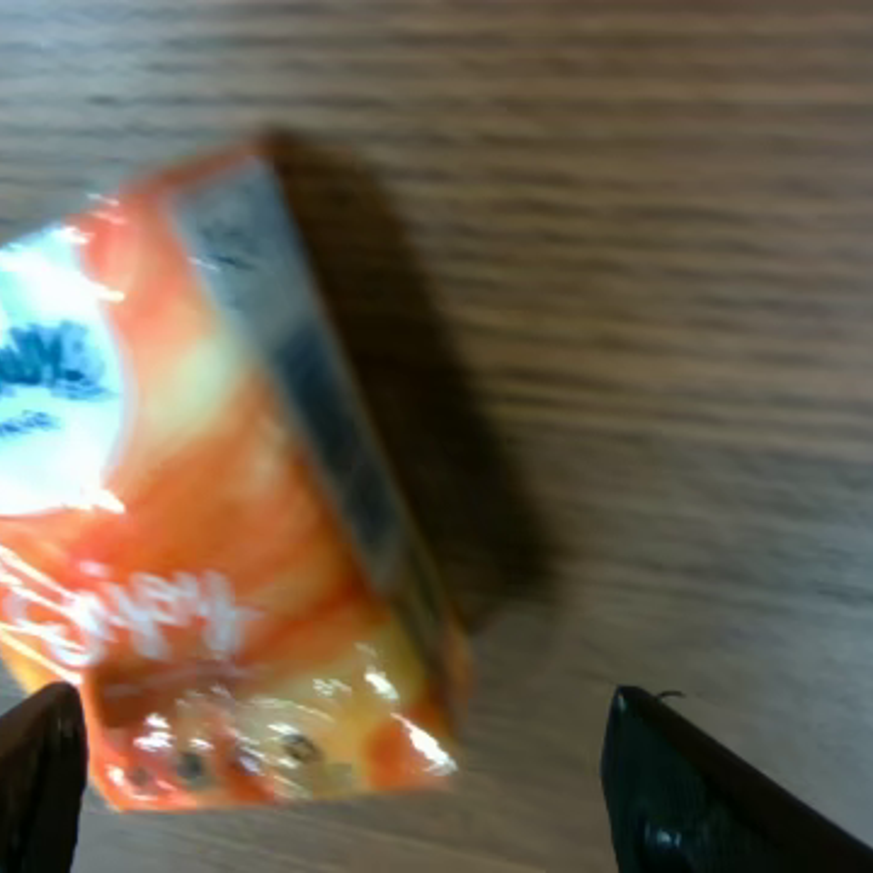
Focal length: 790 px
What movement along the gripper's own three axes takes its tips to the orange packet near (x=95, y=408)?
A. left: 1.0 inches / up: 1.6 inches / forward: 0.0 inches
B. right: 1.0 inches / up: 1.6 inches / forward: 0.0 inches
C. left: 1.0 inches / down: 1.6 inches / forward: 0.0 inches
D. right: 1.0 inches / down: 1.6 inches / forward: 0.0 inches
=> A. left: 1.0 inches / up: 1.6 inches / forward: 0.0 inches
